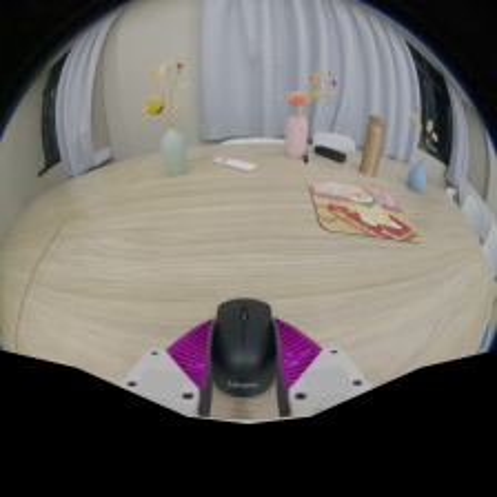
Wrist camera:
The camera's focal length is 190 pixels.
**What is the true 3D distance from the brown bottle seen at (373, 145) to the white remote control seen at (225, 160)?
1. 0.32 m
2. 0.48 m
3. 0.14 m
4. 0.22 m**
2

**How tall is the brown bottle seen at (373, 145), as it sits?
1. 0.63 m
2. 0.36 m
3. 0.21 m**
3

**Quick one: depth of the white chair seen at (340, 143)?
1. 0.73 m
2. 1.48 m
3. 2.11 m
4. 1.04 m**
4

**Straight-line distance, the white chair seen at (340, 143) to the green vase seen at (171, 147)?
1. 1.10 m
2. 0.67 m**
1

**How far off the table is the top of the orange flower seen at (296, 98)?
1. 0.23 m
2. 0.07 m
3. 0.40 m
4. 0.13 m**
1

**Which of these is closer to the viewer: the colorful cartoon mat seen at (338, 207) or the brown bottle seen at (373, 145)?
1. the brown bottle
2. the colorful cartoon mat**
2

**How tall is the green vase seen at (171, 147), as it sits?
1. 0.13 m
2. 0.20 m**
1

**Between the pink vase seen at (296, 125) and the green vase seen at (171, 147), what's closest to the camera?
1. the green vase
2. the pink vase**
1

